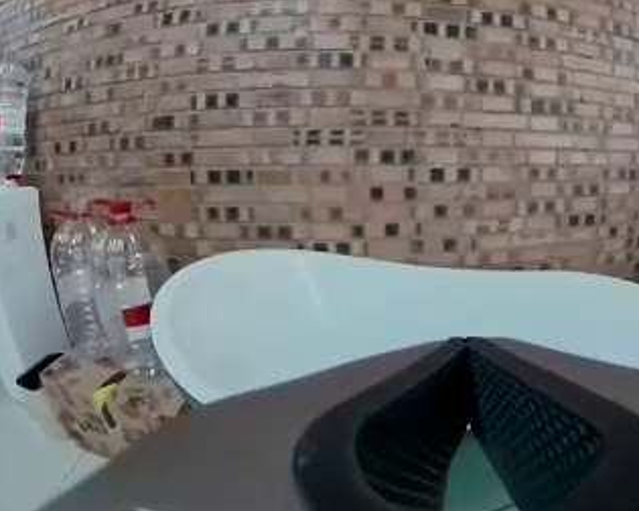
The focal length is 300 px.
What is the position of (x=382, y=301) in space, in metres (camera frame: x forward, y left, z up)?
(0.944, -0.182, -0.141)

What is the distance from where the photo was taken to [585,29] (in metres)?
0.61

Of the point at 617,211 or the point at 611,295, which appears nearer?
the point at 611,295

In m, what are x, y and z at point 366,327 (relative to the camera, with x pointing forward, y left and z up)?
(0.910, -0.125, -0.209)

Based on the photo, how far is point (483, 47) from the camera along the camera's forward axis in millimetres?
738

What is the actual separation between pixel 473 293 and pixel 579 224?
0.50 m

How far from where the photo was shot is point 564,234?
0.88 meters

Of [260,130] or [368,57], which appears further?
[260,130]

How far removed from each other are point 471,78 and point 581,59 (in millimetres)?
449

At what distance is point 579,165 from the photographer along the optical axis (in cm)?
78.2

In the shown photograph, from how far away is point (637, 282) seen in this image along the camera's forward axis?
2.836 feet

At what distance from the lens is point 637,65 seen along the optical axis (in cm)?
58.0

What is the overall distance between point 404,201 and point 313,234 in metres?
0.32

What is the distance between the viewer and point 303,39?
868 millimetres

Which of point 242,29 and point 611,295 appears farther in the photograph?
point 242,29

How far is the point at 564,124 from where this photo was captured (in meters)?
0.75

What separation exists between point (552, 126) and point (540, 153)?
108 mm

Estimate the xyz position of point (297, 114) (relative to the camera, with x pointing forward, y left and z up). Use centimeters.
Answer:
(94.7, 9.2, 43.2)

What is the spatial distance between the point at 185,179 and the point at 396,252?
2.495 ft

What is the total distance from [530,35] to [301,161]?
894 millimetres

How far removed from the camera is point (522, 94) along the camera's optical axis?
75.6 centimetres
